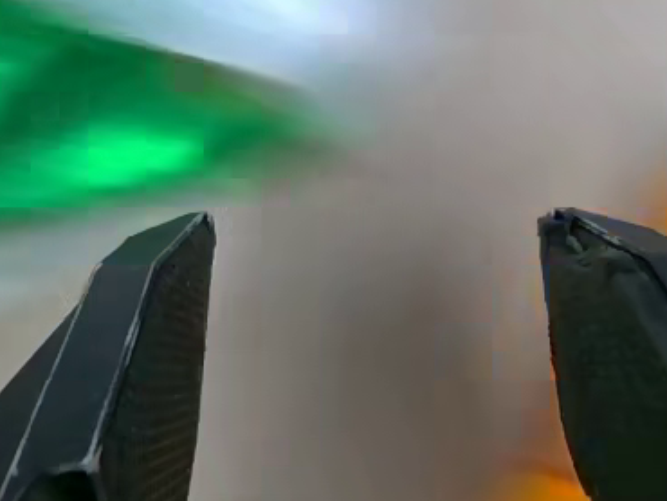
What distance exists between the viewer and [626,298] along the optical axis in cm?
7.3

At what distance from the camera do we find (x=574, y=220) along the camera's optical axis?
9.3 centimetres

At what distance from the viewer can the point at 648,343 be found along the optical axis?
0.223 feet

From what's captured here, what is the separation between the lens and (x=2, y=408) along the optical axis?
0.063 m

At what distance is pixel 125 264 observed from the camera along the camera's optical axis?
7.5 cm

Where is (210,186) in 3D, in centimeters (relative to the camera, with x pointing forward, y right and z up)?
(19.4, -3.4, 1.8)

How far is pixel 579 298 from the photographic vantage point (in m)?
0.087

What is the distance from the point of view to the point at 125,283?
0.072 metres

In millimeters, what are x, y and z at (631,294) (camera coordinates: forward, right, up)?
(73, 30, -4)

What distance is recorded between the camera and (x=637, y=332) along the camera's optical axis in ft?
0.231

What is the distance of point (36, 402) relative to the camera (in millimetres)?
62

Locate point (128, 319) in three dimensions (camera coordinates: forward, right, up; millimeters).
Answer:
(68, -19, -6)
